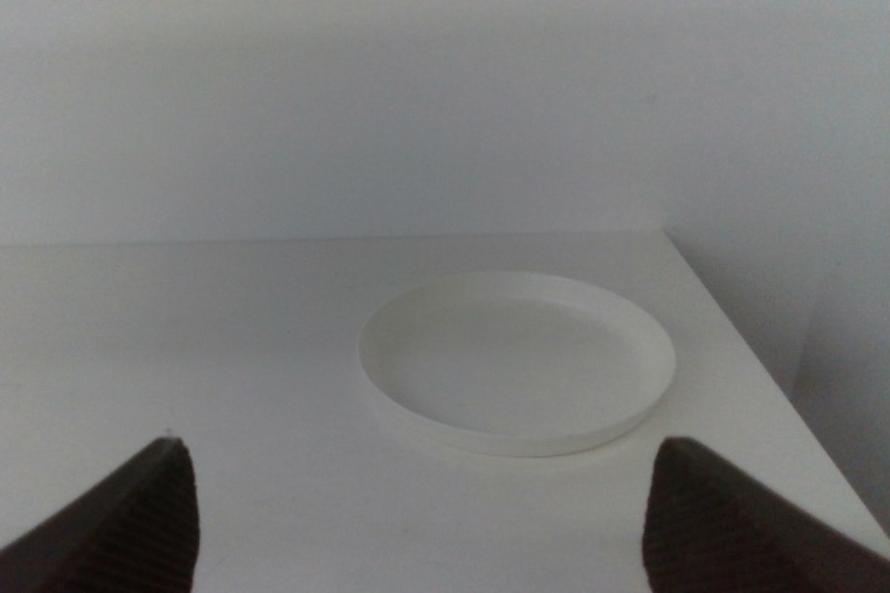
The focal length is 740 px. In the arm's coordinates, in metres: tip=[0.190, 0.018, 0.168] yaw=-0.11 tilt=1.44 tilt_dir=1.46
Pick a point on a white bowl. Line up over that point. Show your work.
White bowl: pixel (518, 359)
Where the gripper would land: below the picture
Error right in the picture ≈ 0.074 m
Error up in the picture ≈ 0.303 m
Picture right, in the arm's axes = (cos(yaw), sin(yaw)) = (cos(-0.11), sin(-0.11)) = (0.994, -0.110)
Picture up, in the arm's axes = (-sin(yaw), cos(yaw)) = (0.110, 0.994)
Move = error right × picture right + error up × picture up = 0.074 × (0.994, -0.110) + 0.303 × (0.110, 0.994) = (0.107, 0.293) m
Goal = tip + move = (0.190, 0.018) + (0.107, 0.293) = (0.297, 0.311) m
Length of the move = √(0.107² + 0.293²) = 0.312 m
Lined up before the move (within 0.02 m)? 0.312 ≥ 0.02, so no
